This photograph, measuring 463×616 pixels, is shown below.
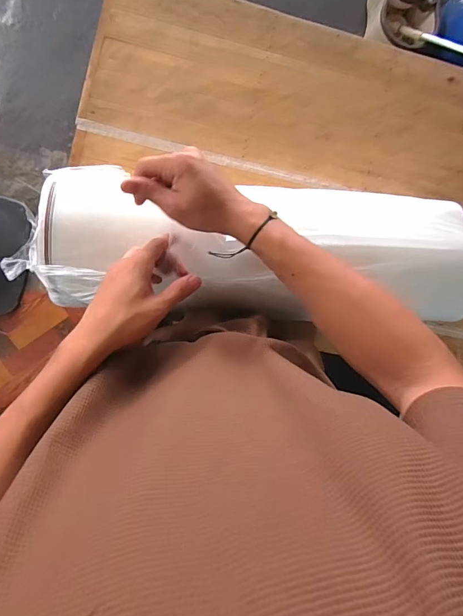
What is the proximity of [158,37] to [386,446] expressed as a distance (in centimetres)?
66.5

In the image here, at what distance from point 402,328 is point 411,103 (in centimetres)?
51.2

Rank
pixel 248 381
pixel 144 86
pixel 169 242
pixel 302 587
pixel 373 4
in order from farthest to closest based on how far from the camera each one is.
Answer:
pixel 373 4, pixel 144 86, pixel 169 242, pixel 248 381, pixel 302 587

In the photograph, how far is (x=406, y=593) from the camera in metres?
0.181

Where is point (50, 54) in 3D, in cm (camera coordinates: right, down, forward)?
(-66.2, -93.0, 125.2)

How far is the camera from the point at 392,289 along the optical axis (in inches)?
21.96

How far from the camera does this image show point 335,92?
609 mm

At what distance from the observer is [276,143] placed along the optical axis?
613 millimetres

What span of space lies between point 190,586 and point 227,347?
8.62 inches

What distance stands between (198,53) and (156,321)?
48.4cm

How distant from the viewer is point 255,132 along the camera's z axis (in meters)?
0.605

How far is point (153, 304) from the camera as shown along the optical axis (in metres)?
0.380

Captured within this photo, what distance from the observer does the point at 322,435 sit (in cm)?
27.7

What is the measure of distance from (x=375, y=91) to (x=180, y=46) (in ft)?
1.152

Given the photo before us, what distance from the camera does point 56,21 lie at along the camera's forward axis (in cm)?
122.9

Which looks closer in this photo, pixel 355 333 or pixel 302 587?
pixel 302 587

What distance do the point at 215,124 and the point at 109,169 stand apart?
21.2cm

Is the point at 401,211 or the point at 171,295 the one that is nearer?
the point at 171,295

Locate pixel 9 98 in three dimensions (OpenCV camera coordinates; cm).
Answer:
(-80.3, -76.1, 126.0)

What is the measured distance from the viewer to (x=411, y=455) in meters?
0.237

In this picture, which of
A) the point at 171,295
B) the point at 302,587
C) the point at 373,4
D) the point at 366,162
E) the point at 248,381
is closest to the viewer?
the point at 302,587

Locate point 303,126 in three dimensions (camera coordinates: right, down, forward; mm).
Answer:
(126, -318, 614)

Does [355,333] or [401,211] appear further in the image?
[401,211]
